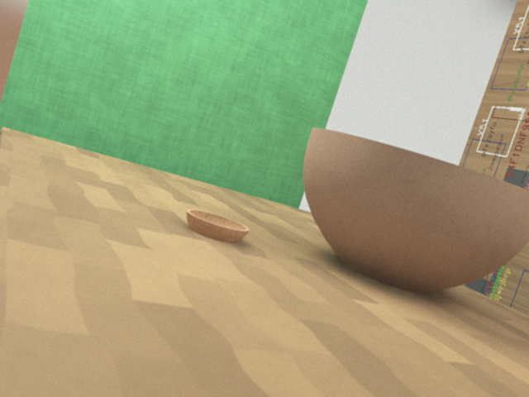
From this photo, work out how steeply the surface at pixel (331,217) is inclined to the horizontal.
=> Approx. 52°.
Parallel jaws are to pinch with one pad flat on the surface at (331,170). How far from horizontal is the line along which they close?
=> Approx. 12°.
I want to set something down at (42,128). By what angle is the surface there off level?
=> Approx. 90°.
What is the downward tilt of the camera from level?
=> Approx. 5°.
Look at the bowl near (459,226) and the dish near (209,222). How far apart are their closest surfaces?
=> Approx. 7.1 cm.
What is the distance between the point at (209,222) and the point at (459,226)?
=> Approx. 20.3 cm.
